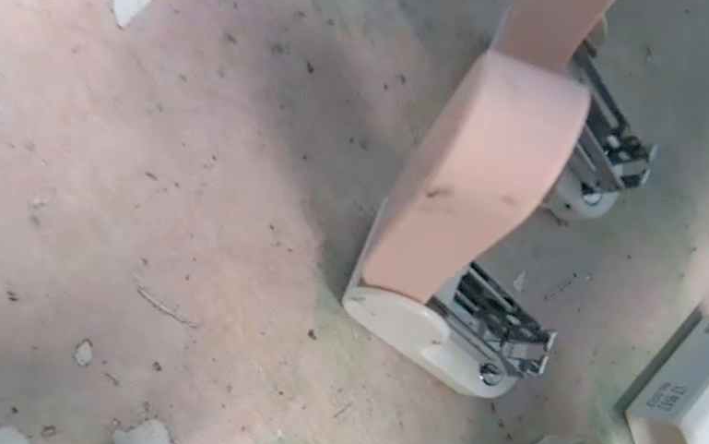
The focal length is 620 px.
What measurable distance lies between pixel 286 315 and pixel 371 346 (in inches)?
1.11

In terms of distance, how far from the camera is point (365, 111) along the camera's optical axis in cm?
17.7

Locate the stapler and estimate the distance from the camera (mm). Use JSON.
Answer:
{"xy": [482, 177], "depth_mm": 107}

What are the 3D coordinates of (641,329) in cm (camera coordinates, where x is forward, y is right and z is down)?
(24.8, 9.3, 3.7)

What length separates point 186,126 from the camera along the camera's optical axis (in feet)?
0.47

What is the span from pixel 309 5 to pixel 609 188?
10.3cm

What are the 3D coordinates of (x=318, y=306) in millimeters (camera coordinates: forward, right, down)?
(162, -10, 21)

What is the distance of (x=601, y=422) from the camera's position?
232mm

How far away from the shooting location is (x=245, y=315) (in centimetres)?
14.8

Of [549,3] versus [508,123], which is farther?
[549,3]

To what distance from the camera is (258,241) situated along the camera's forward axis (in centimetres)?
15.3

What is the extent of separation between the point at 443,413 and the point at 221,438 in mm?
72

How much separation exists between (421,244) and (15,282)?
0.264ft

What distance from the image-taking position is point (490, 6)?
8.24 inches

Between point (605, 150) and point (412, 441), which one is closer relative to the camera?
point (412, 441)

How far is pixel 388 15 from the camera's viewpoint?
0.18 meters

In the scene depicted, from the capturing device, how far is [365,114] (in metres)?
0.18

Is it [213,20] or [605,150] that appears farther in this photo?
[605,150]
